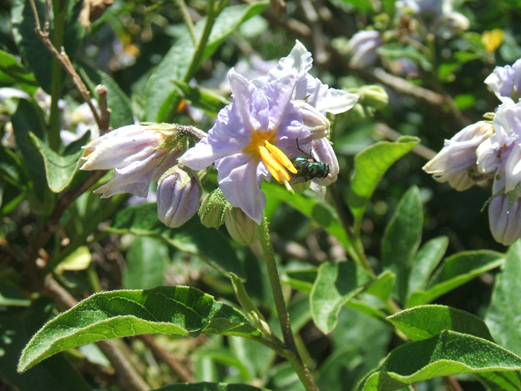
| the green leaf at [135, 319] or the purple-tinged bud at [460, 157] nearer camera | green leaf |
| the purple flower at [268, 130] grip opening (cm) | 3 |
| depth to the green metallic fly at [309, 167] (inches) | 8 |
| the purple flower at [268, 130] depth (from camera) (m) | 0.19 |
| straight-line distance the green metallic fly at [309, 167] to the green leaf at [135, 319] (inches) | 2 |
